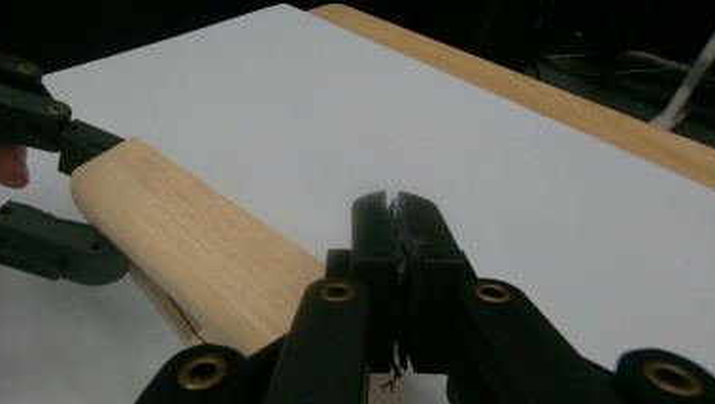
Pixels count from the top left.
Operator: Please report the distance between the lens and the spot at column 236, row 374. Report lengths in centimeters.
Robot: Maybe 5.4 cm.
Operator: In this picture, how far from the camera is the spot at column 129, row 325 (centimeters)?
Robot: Maybe 22.7 cm.
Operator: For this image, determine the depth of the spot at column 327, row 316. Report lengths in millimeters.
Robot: Somewhere near 65 mm.
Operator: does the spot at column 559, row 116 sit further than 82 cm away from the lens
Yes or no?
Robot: No
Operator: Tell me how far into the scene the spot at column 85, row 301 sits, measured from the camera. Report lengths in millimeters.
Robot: I'd say 238 mm.
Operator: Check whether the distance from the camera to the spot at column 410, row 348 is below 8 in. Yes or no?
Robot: Yes
